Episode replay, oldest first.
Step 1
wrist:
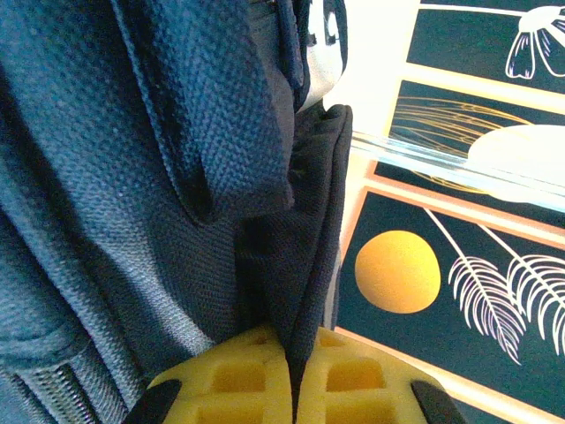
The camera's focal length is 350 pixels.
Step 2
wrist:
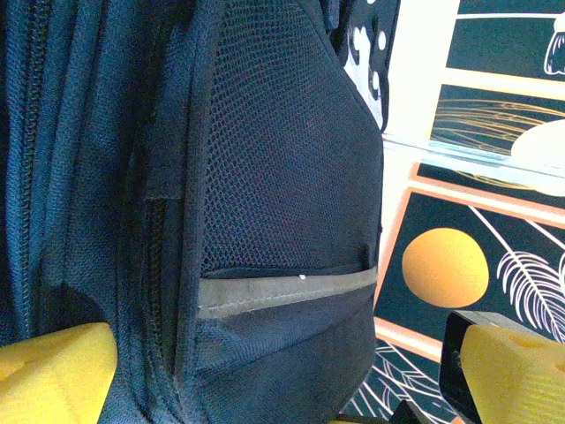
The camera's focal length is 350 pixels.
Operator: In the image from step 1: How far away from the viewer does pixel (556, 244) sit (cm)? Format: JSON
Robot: {"result_cm": 70.5}
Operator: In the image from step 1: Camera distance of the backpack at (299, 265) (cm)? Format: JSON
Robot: {"result_cm": 8.9}
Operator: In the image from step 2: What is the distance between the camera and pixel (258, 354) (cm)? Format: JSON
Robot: {"result_cm": 11.0}
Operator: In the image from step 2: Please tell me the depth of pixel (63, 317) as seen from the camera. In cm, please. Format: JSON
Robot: {"result_cm": 8.7}
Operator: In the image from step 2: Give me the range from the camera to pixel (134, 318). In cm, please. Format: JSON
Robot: {"result_cm": 8.7}
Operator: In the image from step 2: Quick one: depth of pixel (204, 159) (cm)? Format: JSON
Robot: {"result_cm": 8.6}
